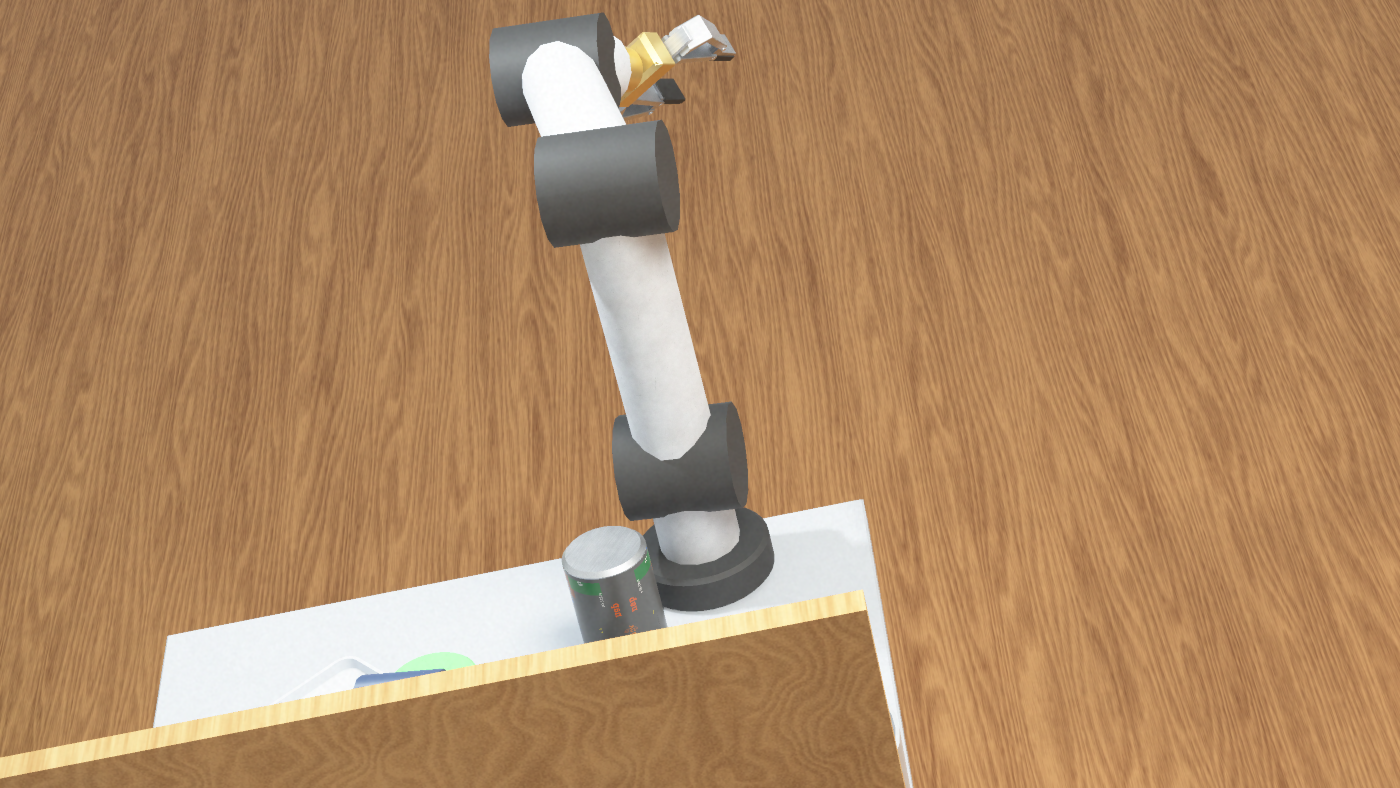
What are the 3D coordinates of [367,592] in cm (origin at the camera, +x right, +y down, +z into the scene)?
(-46.2, 27.6, 440.0)

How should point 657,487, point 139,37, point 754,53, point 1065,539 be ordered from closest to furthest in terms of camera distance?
point 657,487 → point 1065,539 → point 754,53 → point 139,37

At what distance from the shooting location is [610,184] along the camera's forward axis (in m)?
2.556

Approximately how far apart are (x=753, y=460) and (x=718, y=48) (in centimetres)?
149.8

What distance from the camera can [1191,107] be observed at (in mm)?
5089

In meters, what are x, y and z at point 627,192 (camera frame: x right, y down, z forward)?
(-0.059, -0.163, 2.556)

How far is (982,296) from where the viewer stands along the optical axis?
473.0 cm

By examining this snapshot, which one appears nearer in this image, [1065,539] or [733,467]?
[733,467]

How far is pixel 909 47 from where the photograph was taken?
5.469 meters

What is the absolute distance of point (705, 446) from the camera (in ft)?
8.920

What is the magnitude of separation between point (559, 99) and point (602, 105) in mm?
51

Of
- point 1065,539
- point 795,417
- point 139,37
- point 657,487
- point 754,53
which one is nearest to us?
point 657,487

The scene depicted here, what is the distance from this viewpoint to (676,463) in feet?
8.932

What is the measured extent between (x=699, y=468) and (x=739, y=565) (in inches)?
4.20

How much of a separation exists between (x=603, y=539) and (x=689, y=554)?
102 mm

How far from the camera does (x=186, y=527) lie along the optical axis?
15.213 ft

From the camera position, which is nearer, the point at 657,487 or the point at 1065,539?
the point at 657,487

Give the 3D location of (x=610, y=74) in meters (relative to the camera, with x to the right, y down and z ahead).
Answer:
(-0.082, -0.294, 2.909)

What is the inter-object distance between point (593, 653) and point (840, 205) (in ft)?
10.804

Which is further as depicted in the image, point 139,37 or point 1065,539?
point 139,37

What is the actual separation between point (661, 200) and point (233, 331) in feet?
8.698

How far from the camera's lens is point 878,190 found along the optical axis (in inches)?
199.48

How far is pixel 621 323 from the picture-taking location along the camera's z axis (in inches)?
104.13
